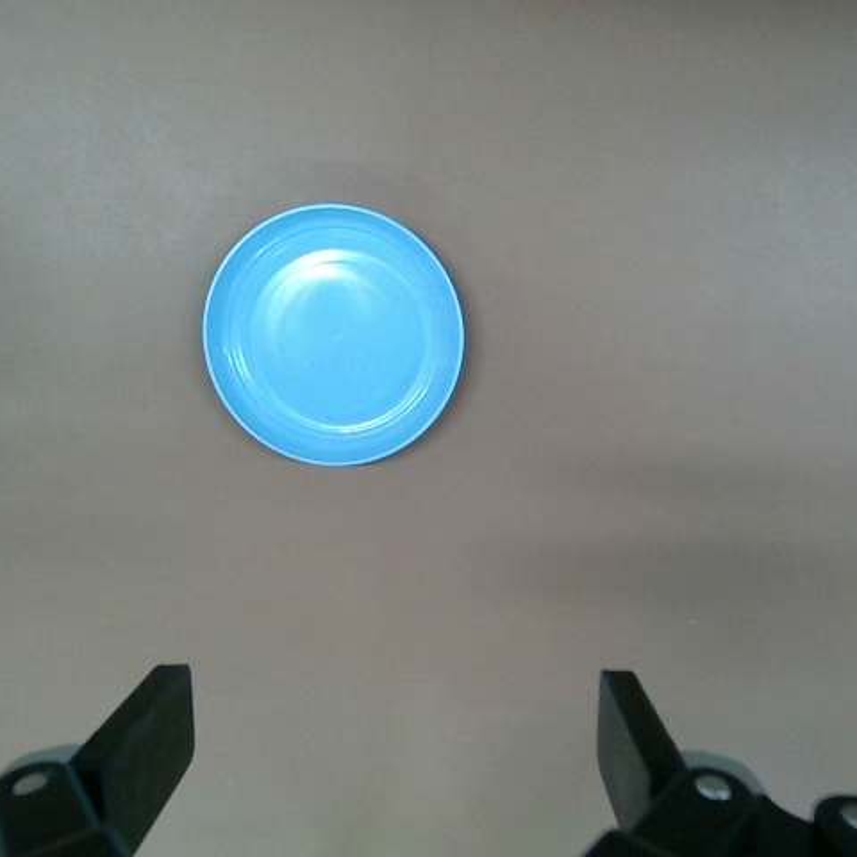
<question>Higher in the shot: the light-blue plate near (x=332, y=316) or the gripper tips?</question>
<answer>the light-blue plate near (x=332, y=316)</answer>
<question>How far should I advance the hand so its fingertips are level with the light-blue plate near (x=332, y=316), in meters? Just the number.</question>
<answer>0.39</answer>
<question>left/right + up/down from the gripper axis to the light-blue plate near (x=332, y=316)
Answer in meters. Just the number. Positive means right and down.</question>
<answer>-0.07, -0.10</answer>
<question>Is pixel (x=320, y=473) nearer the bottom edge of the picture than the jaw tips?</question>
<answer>no</answer>
